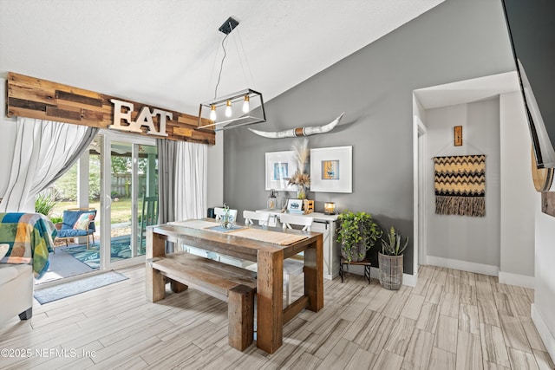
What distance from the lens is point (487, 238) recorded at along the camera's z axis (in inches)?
136

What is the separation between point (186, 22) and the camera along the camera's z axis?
2559 millimetres

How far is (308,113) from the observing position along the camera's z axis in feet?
13.3

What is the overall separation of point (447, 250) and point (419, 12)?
10.6 ft

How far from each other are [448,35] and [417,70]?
0.46 metres

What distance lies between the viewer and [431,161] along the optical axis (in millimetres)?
3859

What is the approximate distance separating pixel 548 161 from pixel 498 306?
217 centimetres

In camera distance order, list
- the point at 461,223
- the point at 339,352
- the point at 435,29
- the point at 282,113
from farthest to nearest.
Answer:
1. the point at 282,113
2. the point at 461,223
3. the point at 435,29
4. the point at 339,352

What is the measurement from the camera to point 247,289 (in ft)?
6.63

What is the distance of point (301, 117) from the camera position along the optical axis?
13.6 ft

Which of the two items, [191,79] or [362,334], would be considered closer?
[362,334]

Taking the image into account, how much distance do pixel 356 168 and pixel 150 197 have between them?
3.19 metres

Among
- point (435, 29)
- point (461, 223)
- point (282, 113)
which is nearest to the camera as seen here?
point (435, 29)

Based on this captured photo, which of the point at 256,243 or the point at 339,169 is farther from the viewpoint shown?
the point at 339,169

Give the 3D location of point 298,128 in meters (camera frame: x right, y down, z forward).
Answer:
(0.33, -0.88, 4.00)

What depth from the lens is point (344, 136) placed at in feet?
12.2

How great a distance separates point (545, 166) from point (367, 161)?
2.27m

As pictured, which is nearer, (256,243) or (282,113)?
(256,243)

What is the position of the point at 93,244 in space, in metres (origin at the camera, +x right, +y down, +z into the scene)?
(-3.57, 1.16, 4.97)

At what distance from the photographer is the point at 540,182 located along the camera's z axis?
6.57 feet

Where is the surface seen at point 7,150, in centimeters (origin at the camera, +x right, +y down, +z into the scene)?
(-288, -37, 274)

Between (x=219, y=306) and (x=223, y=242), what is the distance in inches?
33.9

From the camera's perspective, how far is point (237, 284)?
214cm
